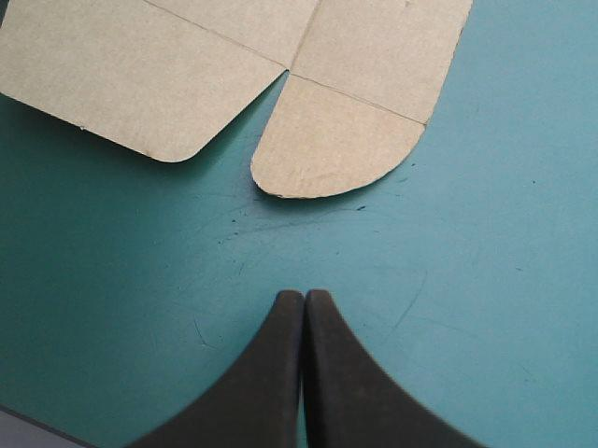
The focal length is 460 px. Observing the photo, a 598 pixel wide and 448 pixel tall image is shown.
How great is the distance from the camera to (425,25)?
10.06 inches

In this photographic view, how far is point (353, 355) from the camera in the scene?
8.7cm

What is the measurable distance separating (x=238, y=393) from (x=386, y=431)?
0.078 ft

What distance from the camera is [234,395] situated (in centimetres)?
7.3

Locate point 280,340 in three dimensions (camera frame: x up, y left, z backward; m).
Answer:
(-0.027, 0.003, -0.091)

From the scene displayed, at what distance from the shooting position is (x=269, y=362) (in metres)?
0.083

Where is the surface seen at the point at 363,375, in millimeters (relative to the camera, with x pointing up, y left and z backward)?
(-30, -11, -80)

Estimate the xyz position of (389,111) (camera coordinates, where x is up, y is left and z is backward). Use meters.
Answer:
(0.048, -0.048, -0.243)

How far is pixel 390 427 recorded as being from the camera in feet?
0.211

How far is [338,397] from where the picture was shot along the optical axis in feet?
0.238

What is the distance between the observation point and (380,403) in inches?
2.80

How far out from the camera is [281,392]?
7.4 centimetres

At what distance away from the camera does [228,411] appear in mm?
68

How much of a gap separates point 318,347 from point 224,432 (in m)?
0.032
